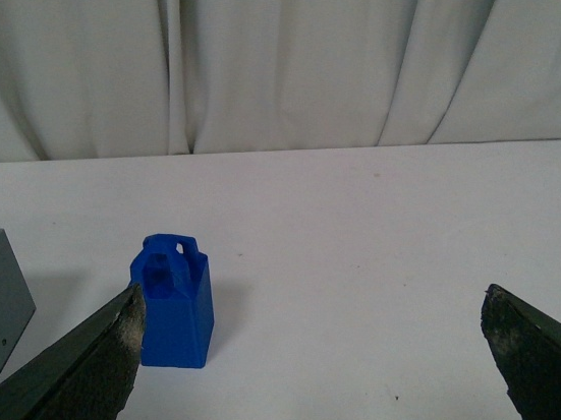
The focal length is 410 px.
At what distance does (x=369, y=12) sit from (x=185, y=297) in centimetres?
43.1

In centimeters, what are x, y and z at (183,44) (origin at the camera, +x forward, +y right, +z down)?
(49.2, -11.9, -20.5)

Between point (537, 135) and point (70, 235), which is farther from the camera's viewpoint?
point (537, 135)

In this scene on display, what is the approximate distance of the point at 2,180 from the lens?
530mm

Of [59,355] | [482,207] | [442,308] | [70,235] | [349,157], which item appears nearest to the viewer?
[59,355]

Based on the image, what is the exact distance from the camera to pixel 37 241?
0.42 m

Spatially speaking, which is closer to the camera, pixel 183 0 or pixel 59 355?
pixel 59 355

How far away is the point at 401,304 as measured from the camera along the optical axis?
1.157 ft

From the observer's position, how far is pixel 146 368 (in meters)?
0.29

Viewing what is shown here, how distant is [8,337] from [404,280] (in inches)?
12.84

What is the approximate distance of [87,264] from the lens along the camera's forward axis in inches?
15.30

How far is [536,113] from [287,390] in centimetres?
59.9

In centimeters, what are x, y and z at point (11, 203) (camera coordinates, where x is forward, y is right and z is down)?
(48.0, -32.5, -0.7)

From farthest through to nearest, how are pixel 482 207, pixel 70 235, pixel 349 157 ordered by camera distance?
pixel 349 157 > pixel 482 207 > pixel 70 235

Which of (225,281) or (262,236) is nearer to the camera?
(225,281)

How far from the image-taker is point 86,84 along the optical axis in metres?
0.51

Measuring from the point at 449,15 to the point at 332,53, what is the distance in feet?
0.53

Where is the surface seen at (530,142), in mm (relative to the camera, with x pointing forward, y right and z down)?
(665, 410, -110)

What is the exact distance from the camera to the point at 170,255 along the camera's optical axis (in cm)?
24.4

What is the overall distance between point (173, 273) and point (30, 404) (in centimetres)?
19.0

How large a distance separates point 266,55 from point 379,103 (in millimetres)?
185

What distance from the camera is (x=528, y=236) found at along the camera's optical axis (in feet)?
1.46

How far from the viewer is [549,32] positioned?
1.790 feet
